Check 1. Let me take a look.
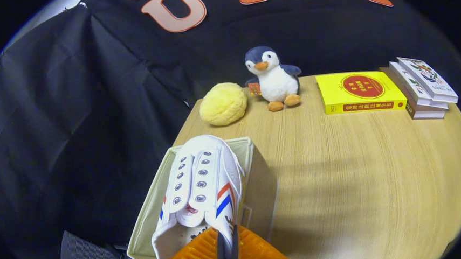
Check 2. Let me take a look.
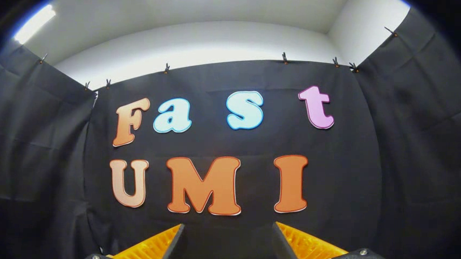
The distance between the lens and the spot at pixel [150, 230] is 72 centimeters.
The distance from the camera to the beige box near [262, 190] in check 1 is 26 centimeters.
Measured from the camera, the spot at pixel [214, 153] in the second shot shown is 83 centimeters away.
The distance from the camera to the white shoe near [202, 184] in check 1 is 15 centimeters.
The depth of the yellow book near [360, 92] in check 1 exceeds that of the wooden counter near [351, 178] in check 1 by 10 centimeters.
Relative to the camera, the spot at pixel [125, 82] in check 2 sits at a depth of 115 centimeters.
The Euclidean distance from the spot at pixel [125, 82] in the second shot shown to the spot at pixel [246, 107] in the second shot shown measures 95 centimeters.
